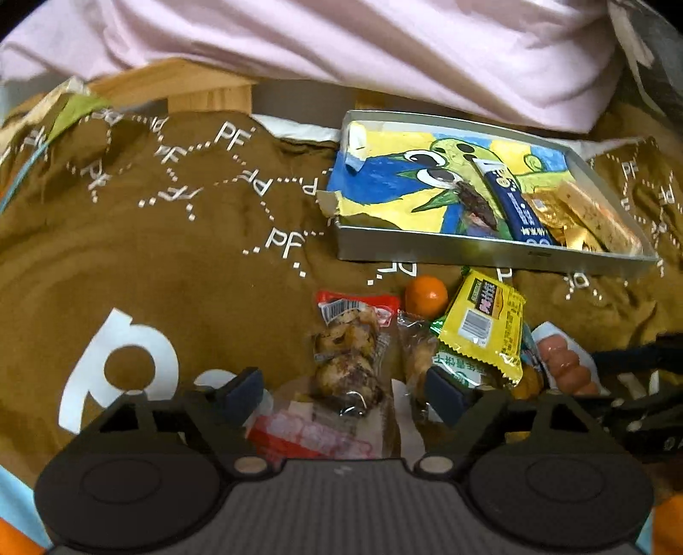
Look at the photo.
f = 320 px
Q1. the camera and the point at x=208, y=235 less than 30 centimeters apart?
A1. yes

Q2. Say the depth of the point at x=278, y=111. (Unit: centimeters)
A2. 38.4 centimeters

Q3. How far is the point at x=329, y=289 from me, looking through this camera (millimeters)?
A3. 230 millimeters

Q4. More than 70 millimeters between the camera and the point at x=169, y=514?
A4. no

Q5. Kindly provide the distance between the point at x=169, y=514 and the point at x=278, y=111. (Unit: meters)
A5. 0.461 meters

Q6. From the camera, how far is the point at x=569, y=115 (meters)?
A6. 0.382 meters

